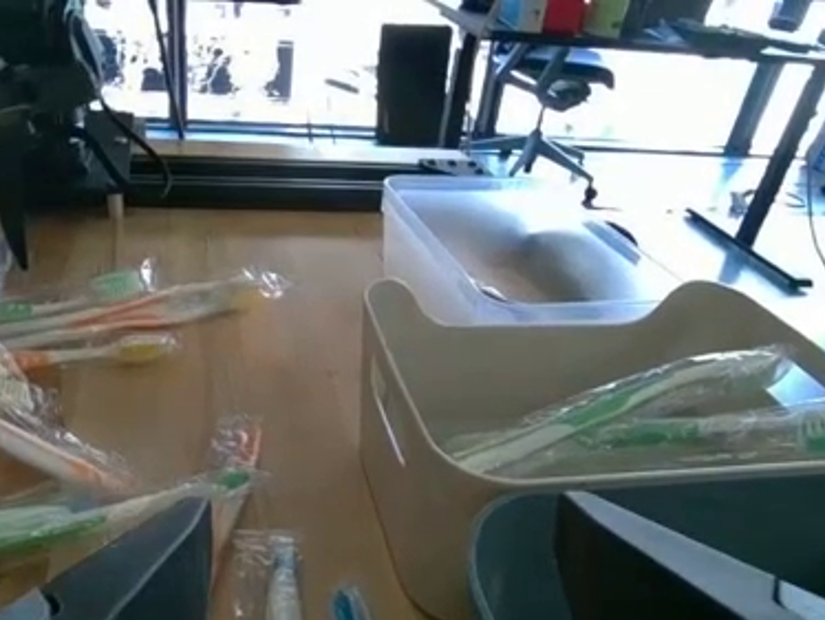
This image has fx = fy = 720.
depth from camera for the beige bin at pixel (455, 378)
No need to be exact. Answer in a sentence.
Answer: The image puts the beige bin at pixel (455, 378) at a depth of 355 millimetres.
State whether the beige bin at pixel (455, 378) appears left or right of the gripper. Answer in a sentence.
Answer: Measured against the claw, the beige bin at pixel (455, 378) lies right.
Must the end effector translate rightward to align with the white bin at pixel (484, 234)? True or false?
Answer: true
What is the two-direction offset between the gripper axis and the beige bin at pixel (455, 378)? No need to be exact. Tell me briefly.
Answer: It's 51 millimetres right and 60 millimetres down.
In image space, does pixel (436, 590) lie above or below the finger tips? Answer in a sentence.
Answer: Pixel (436, 590) appears below the finger tips in the picture.
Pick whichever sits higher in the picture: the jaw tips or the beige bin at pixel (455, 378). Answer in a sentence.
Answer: The beige bin at pixel (455, 378) is higher in the picture.
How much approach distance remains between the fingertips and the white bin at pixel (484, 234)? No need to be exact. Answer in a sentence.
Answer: Depth-wise, along the approach, the white bin at pixel (484, 234) lies in front of the fingers by 431 millimetres.
